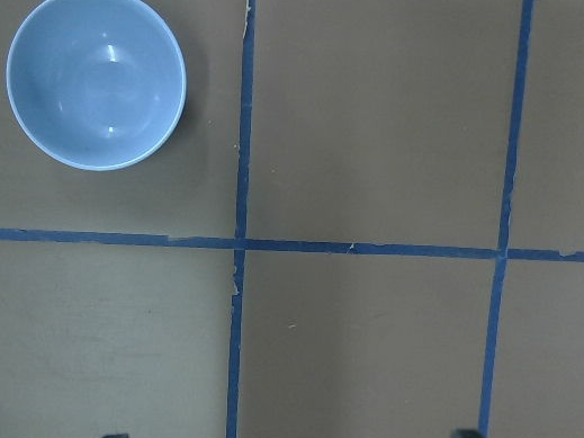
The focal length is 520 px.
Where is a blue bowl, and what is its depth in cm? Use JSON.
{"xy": [95, 79], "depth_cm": 44.0}
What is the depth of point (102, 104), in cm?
44.4
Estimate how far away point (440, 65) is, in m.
0.459
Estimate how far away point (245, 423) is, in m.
0.490
